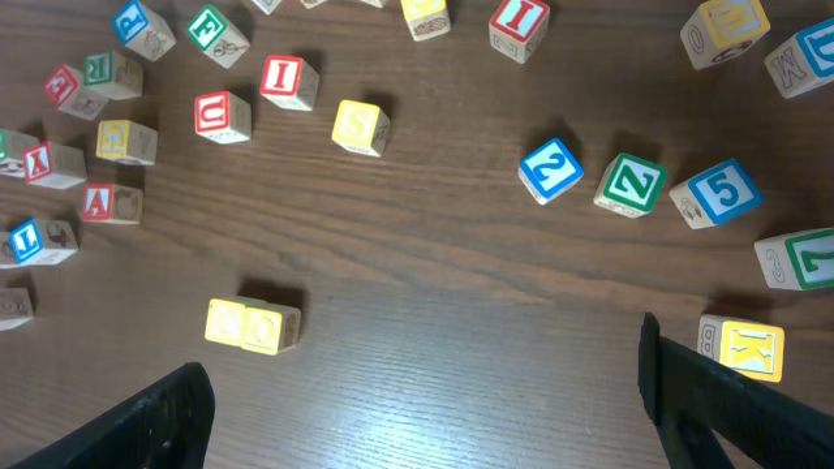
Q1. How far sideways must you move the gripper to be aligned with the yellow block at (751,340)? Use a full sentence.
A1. To be in line with the yellow block at (751,340), the fingertips should slide 0.189 m right.

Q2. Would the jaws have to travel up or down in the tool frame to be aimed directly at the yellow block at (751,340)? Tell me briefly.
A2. Move down.

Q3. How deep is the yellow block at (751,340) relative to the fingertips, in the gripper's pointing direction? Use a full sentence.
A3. The forward distance from the fingertips along the gripper's pointing direction to the yellow block at (751,340) is 0.118 m.

